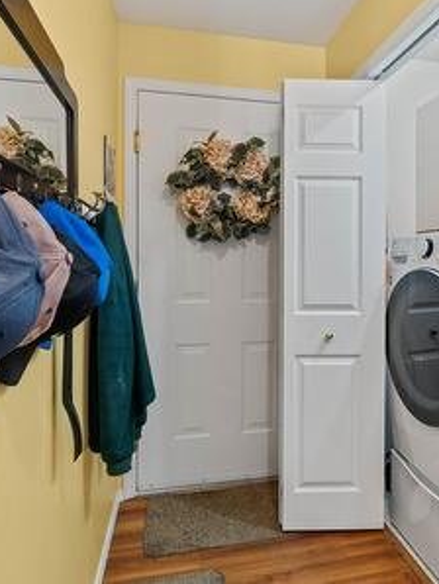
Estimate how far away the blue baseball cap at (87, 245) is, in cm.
81.7
